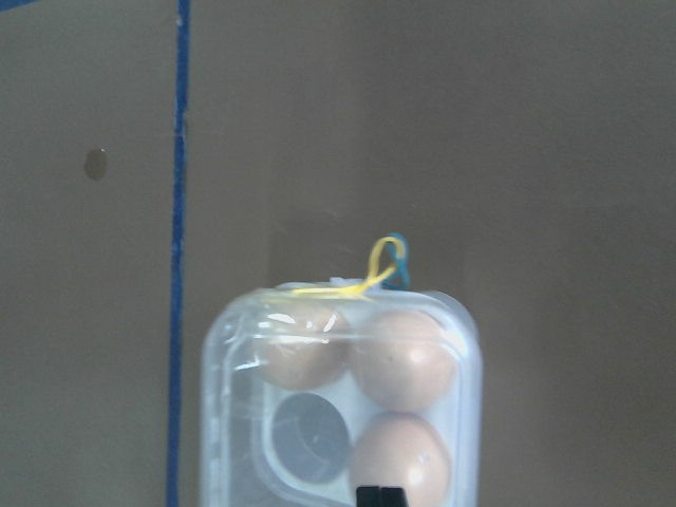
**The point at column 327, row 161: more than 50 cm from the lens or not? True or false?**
False

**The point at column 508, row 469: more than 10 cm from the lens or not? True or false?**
True

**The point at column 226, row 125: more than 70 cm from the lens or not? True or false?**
False

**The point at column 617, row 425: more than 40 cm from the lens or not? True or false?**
False

